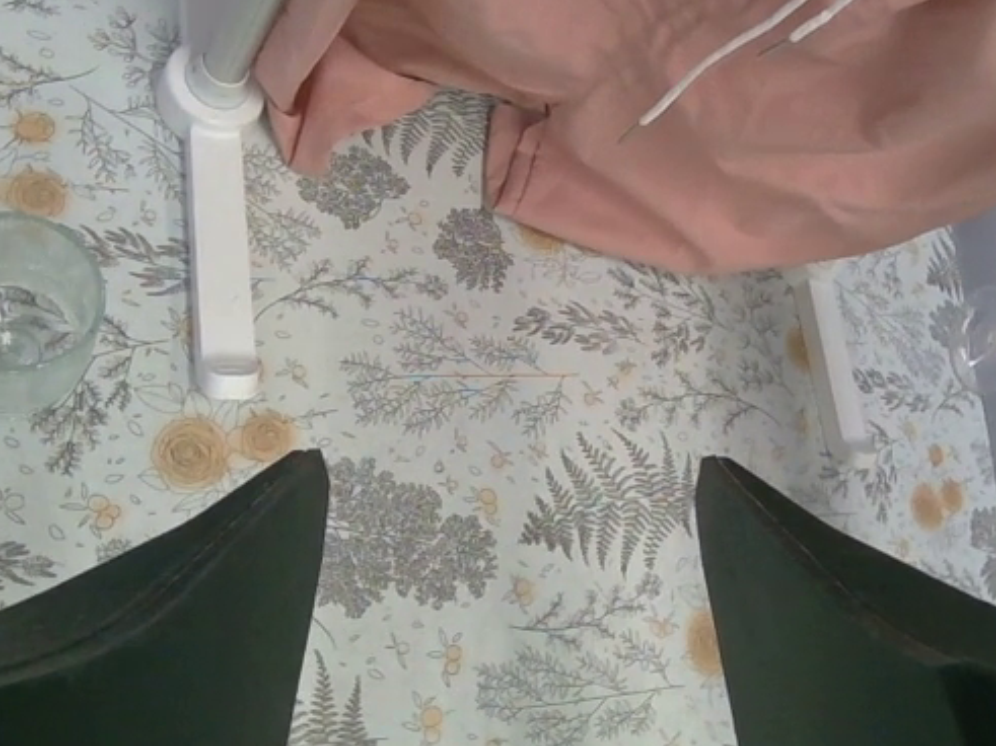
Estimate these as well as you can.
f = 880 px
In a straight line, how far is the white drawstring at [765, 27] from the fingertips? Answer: About 35.4 cm.
